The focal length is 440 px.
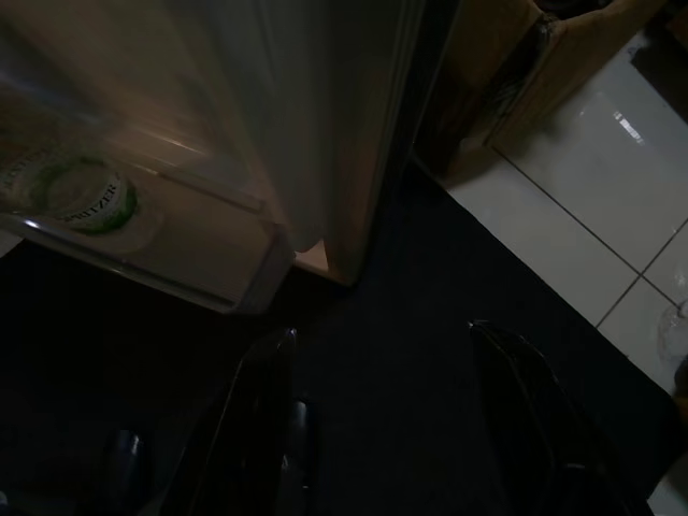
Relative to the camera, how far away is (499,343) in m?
0.091

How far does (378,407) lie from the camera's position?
627 mm

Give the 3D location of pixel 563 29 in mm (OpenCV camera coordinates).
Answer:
(208, -211, 394)

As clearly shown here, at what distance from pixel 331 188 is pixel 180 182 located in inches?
5.33

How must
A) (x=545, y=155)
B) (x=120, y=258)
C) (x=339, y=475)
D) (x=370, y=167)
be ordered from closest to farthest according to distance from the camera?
(x=370, y=167), (x=120, y=258), (x=339, y=475), (x=545, y=155)

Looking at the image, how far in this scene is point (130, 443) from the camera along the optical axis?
1.949 ft

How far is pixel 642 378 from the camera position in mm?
660

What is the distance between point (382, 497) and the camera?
1.973 feet

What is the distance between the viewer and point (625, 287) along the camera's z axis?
2.299 ft

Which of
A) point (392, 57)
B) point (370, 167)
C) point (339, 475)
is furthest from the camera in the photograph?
point (339, 475)

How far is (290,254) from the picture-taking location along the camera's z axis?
37.0 cm

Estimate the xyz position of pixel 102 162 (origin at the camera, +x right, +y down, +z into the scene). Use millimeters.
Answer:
(-150, -60, 273)

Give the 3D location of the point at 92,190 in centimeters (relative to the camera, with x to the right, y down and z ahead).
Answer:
(-15.0, -4.1, 26.1)

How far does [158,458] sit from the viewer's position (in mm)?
594

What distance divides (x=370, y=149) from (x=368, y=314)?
0.466m

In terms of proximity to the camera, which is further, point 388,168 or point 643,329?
point 643,329

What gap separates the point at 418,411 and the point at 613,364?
0.319 metres

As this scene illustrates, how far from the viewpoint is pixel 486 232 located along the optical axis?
2.332 feet

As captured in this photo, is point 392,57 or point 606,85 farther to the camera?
point 606,85

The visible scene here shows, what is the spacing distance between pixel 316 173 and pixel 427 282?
0.465m

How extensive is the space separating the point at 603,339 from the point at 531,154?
0.331m

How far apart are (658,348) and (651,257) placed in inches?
5.96

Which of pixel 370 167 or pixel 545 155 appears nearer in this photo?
pixel 370 167
